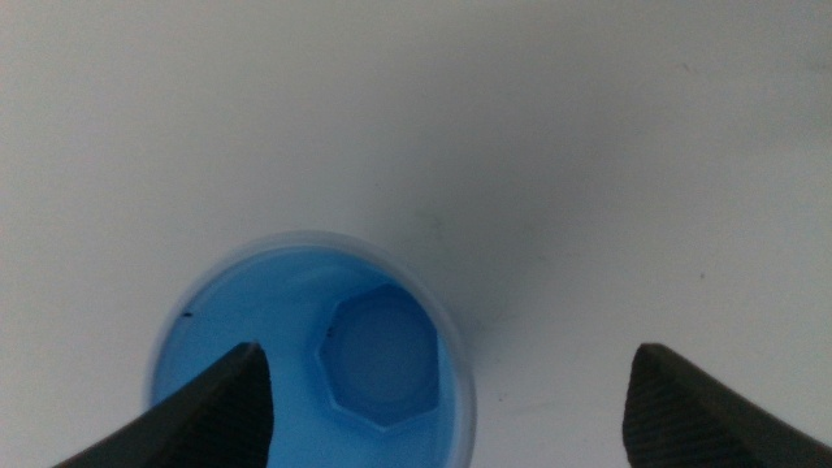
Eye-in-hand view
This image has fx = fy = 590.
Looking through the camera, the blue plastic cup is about 18.8 cm away.
